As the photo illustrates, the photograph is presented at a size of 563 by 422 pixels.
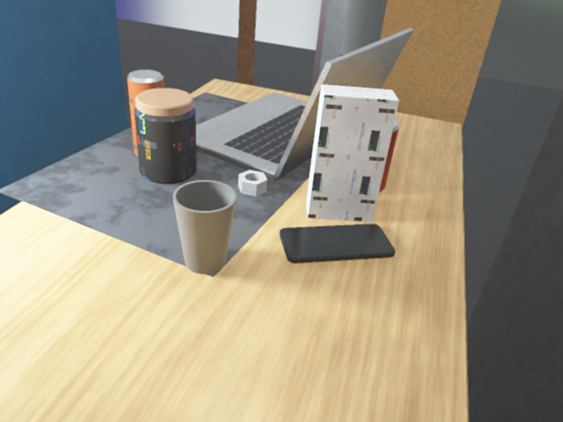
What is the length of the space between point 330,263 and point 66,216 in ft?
1.144

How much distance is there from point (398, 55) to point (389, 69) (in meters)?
0.029

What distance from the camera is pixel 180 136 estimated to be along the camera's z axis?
2.209 feet

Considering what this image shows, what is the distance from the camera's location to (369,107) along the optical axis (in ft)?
1.894

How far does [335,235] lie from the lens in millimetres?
621

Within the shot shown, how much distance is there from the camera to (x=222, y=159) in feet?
2.590

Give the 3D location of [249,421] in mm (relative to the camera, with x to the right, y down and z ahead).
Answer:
(-27, 176, 397)

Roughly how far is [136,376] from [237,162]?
0.420 metres

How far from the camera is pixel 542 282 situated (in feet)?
2.667

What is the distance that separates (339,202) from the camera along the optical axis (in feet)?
2.135

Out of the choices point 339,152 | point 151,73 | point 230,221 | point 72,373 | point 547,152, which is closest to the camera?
point 72,373

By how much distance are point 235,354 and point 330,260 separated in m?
0.184

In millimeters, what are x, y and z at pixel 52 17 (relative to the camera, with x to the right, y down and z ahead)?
(-467, -395, 965)

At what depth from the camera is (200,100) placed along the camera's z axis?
3.339 ft

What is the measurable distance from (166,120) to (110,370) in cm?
35.0

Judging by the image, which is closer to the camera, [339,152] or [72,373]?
[72,373]

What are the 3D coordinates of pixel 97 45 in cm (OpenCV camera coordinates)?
(-43.4, -39.1, 111.6)

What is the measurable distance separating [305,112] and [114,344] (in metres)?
0.390

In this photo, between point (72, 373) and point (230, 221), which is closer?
point (72, 373)

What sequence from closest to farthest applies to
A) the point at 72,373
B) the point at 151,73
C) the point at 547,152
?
the point at 72,373 < the point at 151,73 < the point at 547,152

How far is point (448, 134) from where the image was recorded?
969 mm

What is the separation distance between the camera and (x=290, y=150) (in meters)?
0.705

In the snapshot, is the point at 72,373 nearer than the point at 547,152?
Yes
